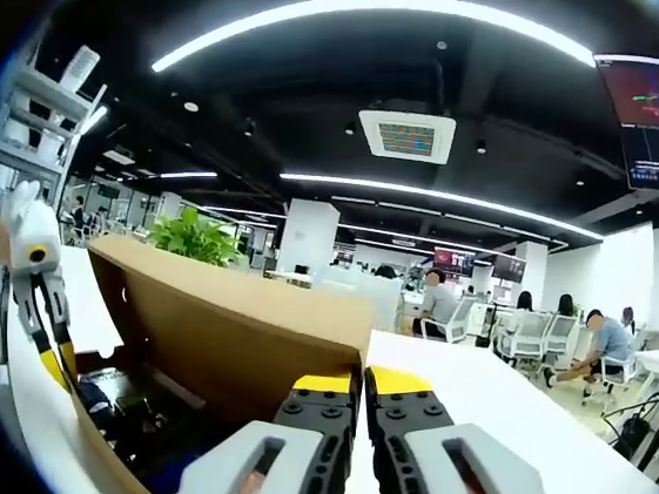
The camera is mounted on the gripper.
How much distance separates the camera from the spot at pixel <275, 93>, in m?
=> About 2.33 m from the camera.
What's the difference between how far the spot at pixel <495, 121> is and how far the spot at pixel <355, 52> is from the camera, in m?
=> Depth difference is 0.27 m.
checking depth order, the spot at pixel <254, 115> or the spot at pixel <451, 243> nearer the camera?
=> I'd say the spot at pixel <254, 115>.
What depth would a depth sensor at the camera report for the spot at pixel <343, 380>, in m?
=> Somewhere near 0.09 m.
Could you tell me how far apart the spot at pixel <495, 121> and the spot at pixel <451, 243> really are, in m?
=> 3.15 m
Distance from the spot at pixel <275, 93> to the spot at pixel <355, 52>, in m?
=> ~1.07 m
